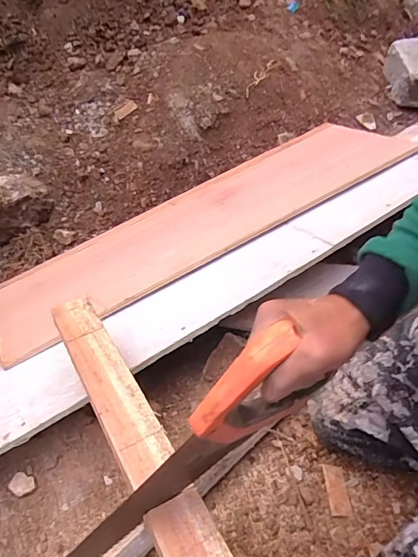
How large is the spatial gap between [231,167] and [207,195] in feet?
0.47

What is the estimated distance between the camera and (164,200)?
1.12 m

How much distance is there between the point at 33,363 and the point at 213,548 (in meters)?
0.47

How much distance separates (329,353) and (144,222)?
755 mm

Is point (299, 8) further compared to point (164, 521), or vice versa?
point (299, 8)

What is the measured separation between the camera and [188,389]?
2.510 feet

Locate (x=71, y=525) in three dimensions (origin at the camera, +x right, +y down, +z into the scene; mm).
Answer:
(-193, 347, 615)

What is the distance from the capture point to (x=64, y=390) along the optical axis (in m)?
0.67

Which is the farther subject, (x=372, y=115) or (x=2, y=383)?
(x=372, y=115)

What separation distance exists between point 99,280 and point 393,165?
653mm

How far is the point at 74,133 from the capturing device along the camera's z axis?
1116 millimetres

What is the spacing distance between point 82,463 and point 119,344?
187mm

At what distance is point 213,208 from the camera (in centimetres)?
99.1

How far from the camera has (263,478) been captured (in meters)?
0.63

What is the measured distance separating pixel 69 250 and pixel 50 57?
0.57 metres

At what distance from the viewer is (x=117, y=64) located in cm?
120.4

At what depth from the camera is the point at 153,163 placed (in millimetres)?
1110

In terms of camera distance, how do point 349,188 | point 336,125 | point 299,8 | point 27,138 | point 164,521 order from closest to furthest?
point 164,521 → point 349,188 → point 27,138 → point 336,125 → point 299,8

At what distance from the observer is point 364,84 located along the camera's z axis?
50.73 inches

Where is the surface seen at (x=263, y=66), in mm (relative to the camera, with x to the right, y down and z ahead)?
(149, -583, 1219)

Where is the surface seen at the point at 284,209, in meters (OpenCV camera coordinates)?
(0.150, -0.139, 0.890)

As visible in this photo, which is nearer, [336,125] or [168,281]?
[168,281]

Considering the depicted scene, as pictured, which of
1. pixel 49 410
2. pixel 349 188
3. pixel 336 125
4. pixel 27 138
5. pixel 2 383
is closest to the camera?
pixel 49 410
